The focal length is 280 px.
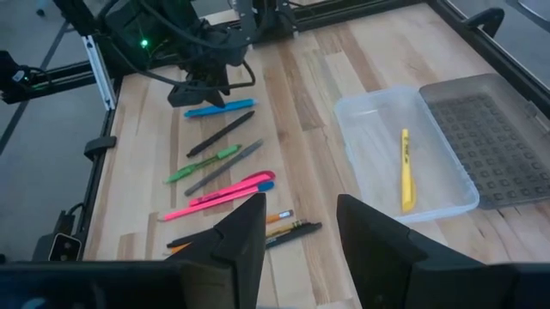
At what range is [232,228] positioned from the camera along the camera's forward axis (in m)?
0.074

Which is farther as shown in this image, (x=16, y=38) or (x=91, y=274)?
(x=16, y=38)

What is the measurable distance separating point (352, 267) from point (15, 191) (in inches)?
90.18

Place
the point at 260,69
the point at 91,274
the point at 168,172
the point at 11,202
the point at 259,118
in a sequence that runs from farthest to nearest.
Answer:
the point at 11,202
the point at 260,69
the point at 259,118
the point at 168,172
the point at 91,274

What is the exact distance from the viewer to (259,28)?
0.608 m

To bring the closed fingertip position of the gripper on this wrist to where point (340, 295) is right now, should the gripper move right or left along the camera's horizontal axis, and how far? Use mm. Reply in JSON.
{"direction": "right", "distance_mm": 67}

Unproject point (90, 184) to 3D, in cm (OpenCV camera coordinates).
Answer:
(-32.5, 4.9, 48.4)

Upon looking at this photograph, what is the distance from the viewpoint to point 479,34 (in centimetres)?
52.7

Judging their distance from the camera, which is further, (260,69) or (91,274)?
(260,69)

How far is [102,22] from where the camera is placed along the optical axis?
1.034ft

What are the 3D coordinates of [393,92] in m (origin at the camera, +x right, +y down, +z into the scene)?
(0.191, -0.104, 0.452)

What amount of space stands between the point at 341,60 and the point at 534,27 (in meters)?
2.288

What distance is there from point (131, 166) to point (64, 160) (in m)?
1.707

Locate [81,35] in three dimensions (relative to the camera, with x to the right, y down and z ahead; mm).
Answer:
(-396, -245, 561)

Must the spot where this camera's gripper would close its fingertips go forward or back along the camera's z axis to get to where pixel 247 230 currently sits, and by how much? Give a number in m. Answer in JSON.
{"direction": "back", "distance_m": 0.037}

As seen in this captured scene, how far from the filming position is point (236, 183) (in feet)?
1.415

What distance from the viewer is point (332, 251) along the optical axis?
1.181 feet

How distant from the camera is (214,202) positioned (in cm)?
42.0

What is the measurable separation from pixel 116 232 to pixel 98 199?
7.9 centimetres

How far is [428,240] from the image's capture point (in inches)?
2.68

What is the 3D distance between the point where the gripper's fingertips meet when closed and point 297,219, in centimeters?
29.2

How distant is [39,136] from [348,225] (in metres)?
2.520

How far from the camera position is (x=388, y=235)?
0.232 feet

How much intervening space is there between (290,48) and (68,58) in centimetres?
270.4

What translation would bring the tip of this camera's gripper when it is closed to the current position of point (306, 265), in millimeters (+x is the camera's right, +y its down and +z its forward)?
(28, 122, 245)

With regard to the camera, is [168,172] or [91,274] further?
[168,172]

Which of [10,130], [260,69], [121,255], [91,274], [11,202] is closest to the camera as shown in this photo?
[91,274]
